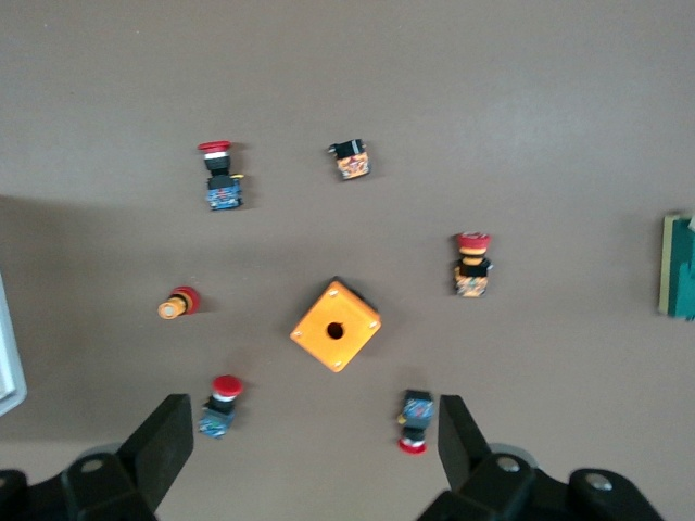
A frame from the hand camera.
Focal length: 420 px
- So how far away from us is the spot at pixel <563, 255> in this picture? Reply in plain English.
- The spot at pixel <563, 255> has a depth from the camera of 51.5cm.
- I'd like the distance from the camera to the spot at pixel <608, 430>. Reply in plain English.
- The picture puts the spot at pixel <608, 430> at a depth of 55.9cm.
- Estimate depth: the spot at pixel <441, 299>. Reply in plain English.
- The spot at pixel <441, 299> lies at roughly 53.1cm from the camera.
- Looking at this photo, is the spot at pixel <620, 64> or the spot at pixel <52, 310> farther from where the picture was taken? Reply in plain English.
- Out of the spot at pixel <620, 64> and the spot at pixel <52, 310>, the one further from the camera is the spot at pixel <52, 310>.
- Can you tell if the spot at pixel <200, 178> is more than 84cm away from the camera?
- No
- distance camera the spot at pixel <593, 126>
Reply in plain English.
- The distance from the camera to the spot at pixel <593, 126> is 48.3cm.
